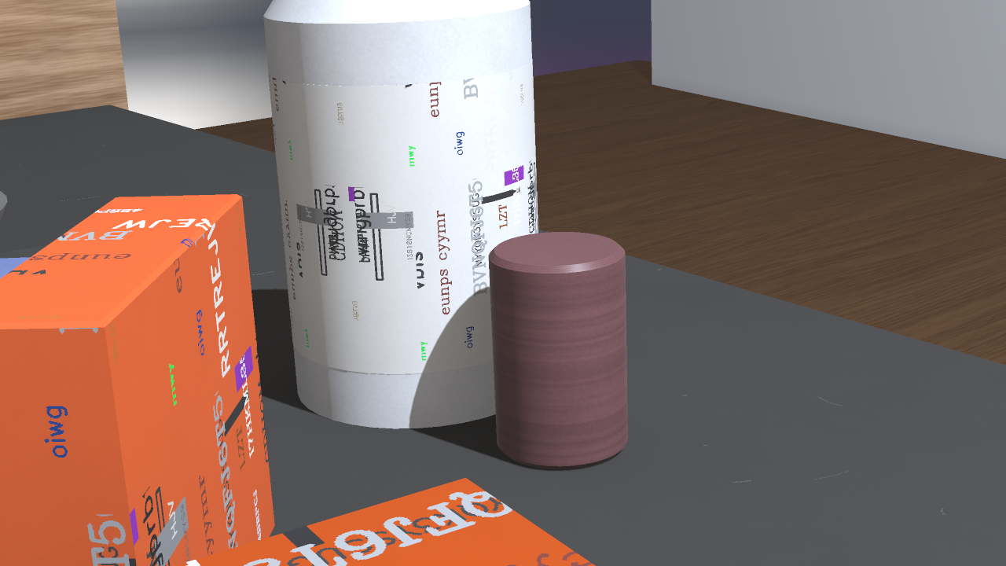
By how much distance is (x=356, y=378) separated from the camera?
1.150ft

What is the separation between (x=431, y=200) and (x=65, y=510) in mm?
144

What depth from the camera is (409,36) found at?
0.32 meters

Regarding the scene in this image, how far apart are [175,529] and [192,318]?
0.04 metres

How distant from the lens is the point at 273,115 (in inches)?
13.89

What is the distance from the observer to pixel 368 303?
1.124ft

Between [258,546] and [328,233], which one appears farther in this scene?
[328,233]

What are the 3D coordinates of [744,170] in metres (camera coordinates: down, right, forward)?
(-0.339, 0.731, 4.135)

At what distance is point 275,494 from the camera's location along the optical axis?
31.7 centimetres

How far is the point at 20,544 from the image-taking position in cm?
21.3

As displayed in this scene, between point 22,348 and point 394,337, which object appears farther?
point 394,337

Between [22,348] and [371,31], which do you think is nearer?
[22,348]

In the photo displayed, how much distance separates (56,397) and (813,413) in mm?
206

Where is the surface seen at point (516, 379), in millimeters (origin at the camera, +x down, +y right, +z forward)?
(23, 3, 320)

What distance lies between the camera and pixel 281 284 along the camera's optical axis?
479mm

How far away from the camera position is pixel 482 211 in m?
0.34

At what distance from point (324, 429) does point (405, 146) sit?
7.8 centimetres
